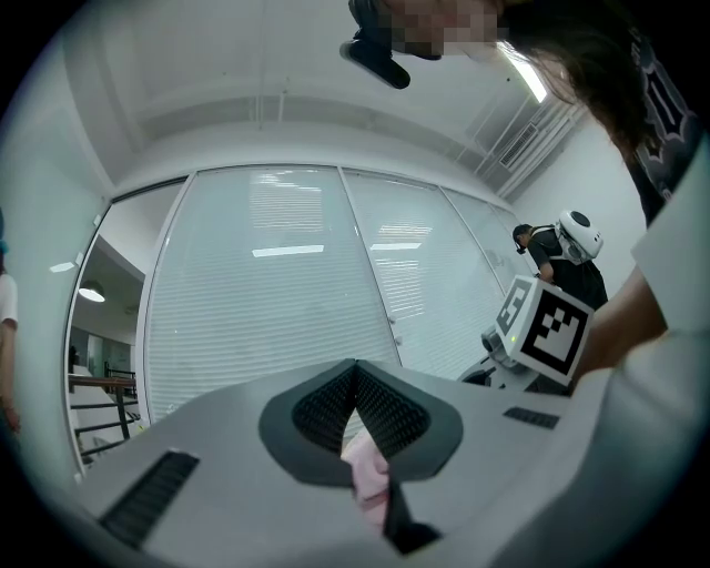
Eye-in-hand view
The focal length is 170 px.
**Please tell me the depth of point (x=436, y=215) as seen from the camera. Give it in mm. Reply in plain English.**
Its depth is about 1289 mm.

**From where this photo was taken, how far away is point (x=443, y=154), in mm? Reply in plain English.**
About 2285 mm.

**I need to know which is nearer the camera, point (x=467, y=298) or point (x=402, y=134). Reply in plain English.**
Point (x=467, y=298), I think.

